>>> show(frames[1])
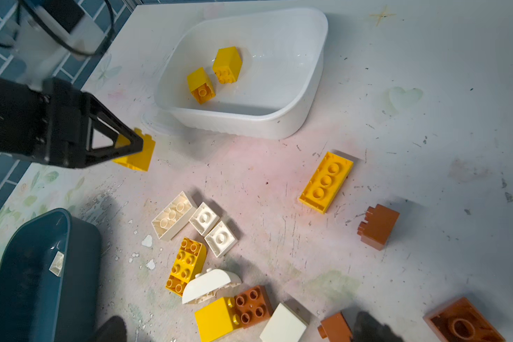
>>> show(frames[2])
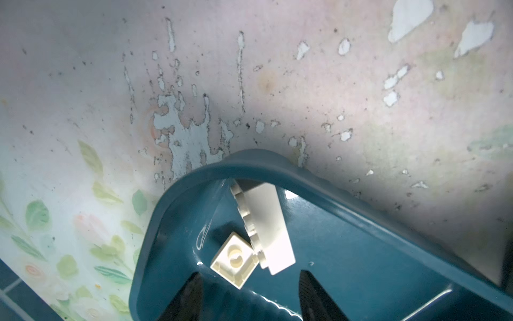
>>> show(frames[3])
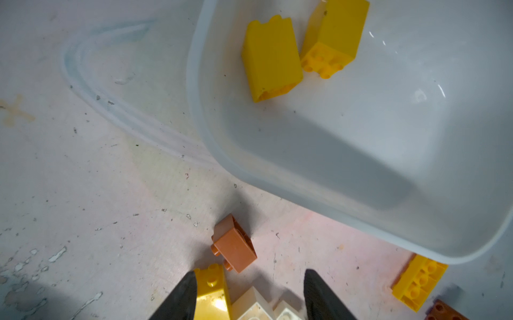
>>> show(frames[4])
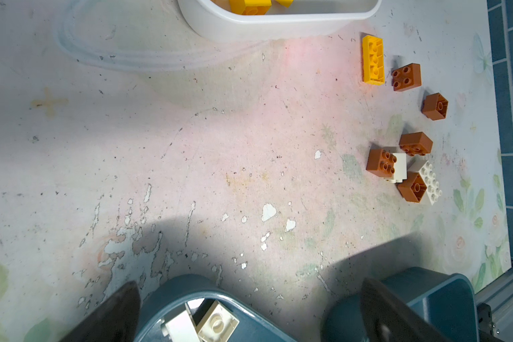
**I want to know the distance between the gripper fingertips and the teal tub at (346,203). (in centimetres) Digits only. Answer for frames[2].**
6.1

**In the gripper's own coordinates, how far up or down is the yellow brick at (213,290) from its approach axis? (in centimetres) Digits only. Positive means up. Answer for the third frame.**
-5.0

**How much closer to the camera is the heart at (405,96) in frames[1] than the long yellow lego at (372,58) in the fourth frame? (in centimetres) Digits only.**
5.8

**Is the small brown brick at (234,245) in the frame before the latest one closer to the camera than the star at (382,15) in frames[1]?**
Yes.

